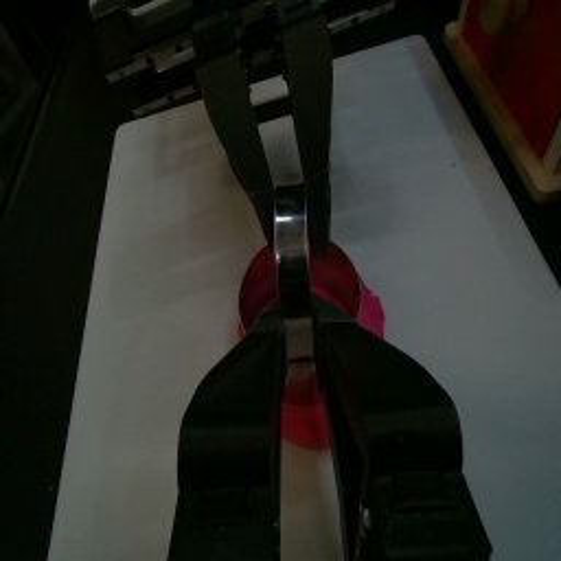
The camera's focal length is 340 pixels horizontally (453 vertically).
front-most of point (90, 441), point (362, 218) = Point (90, 441).
distance between point (128, 275) and point (362, 218) = 16.1 centimeters.
Distance (point (215, 281), point (356, 204)) = 10.1 centimeters.
camera range to point (356, 204) = 23.2 centimeters.
distance camera to point (494, 84) = 24.1 centimeters.
distance from camera to point (215, 281) = 22.2 centimeters.
point (79, 169) vs point (128, 275) closest = Point (128, 275).
